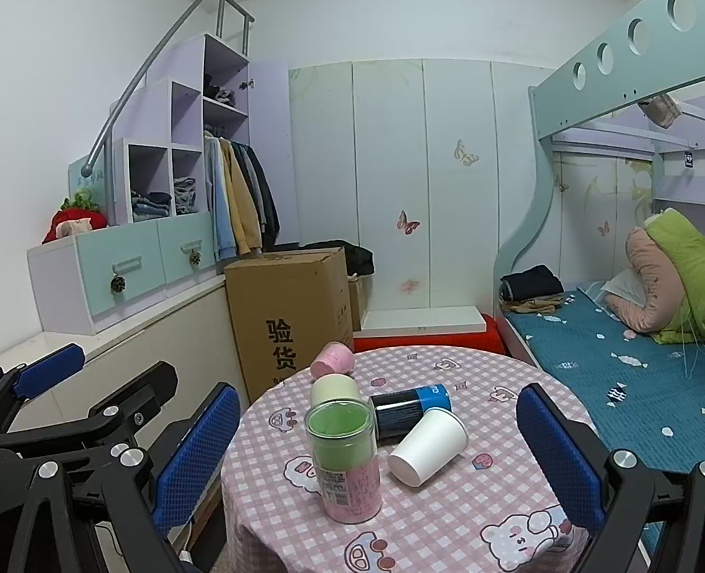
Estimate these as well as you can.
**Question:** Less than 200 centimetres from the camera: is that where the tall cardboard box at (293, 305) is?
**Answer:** yes

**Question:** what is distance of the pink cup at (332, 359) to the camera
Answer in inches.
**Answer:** approximately 24.2 inches

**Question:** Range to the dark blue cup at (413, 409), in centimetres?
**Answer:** approximately 43.1 centimetres

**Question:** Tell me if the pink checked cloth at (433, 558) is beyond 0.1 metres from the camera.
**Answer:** yes

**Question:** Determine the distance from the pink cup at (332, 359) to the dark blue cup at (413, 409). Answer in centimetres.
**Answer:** approximately 21.8 centimetres

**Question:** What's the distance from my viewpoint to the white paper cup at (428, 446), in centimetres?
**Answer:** approximately 35.5 centimetres

